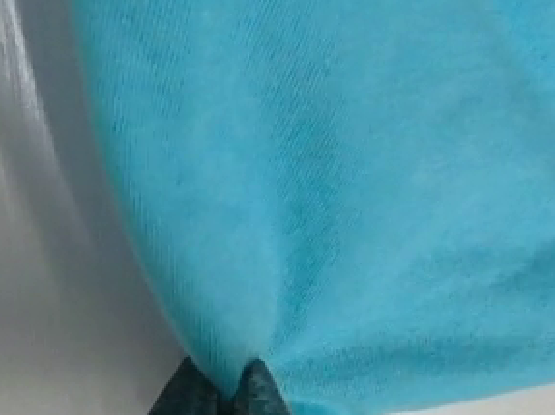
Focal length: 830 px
**How far into the scene is pixel (364, 26), counting from the camera? Measure in millimeters.**
130 millimetres

**At what distance from the camera does pixel (190, 151) appear? Measure in millimeters.**
122 millimetres

**I'd like the distance from the camera to pixel (339, 170). Measure in millimeters.**
136 millimetres

**How far away from the viewer does pixel (209, 404) sit? Measure in millimeters.**
117 millimetres

